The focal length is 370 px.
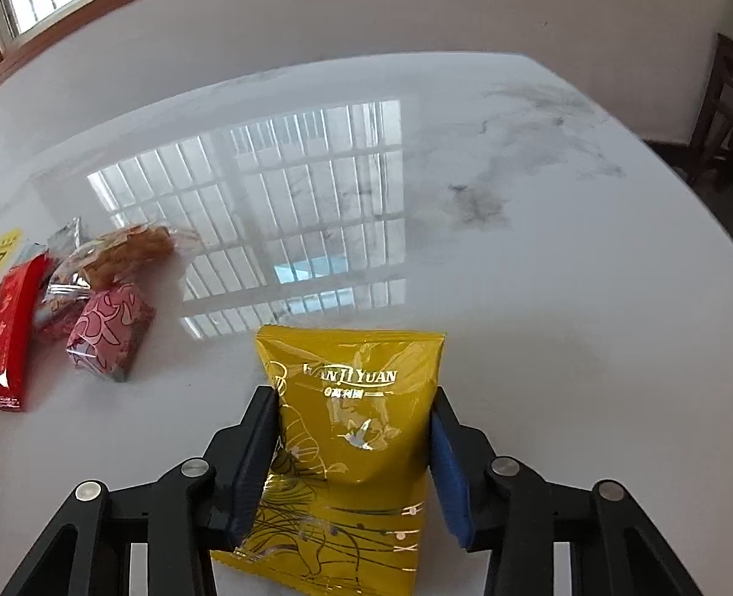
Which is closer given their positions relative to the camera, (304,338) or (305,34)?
(304,338)

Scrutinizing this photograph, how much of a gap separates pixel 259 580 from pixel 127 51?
1233 millimetres

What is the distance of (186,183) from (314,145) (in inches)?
4.26

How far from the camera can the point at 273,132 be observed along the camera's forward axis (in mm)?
305

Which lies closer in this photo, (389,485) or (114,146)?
(389,485)

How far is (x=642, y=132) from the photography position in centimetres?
118.6

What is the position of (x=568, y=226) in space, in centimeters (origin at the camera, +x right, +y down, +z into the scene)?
(12.3, -4.3, 20.0)

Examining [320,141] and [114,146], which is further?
[114,146]

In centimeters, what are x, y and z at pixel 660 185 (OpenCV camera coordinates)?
(24.4, -9.2, 22.8)

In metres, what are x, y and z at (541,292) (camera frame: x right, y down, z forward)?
(0.087, -0.003, 0.171)

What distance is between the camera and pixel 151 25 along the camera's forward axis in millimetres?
715

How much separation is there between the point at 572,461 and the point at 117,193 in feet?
1.252

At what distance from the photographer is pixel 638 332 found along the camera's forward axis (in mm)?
151

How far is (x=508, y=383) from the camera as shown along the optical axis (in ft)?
0.471

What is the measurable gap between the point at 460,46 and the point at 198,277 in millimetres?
1121

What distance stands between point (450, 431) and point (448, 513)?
0.071 feet

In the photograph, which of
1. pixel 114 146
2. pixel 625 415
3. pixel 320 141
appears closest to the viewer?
pixel 625 415

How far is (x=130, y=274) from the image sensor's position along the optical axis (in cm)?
17.3

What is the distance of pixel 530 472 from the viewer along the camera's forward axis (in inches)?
2.86

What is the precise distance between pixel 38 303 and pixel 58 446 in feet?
0.305

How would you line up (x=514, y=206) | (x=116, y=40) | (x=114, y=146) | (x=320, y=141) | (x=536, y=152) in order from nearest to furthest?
(x=514, y=206)
(x=536, y=152)
(x=320, y=141)
(x=114, y=146)
(x=116, y=40)

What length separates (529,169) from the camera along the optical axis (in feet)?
0.786

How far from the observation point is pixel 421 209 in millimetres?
216
